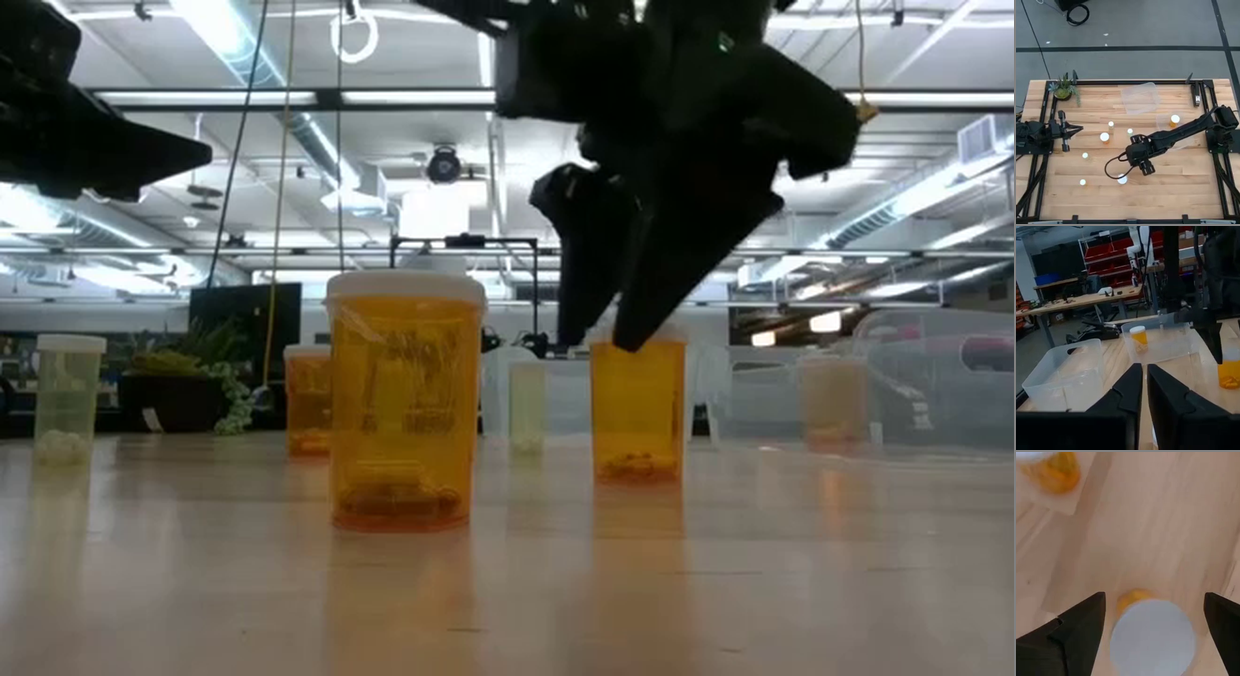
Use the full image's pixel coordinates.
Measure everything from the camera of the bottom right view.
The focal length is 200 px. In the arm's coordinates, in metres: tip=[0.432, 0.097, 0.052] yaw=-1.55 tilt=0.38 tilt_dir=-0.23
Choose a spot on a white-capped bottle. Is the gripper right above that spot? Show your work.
White-capped bottle: at (1152, 631)
Going straight down, the gripper lands at: (1159, 599)
Offset right in the image ~ -0.005 m
Offset up in the image ~ -0.013 m
Image right, in the arm's axes = (cos(yaw), sin(yaw)) = (cos(-1.55), sin(-1.55)) = (0.021, -1.000)
Image up, in the arm's axes = (-sin(yaw), cos(yaw)) = (1.000, 0.021)
Move = offset right * image right + offset up * image up = -0.005 * (0.021, -1.000) + (-0.013) * (1.000, 0.021) = (-0.013, 0.005) m
Goal = tip + move = (0.432, 0.097) + (-0.013, 0.005) = (0.419, 0.102) m
Length of the move = sqrt((-0.013)**2 + 0.005**2) = 0.014 m
Lined up (within 0.02 m)? 0.014 < 0.02, so yes
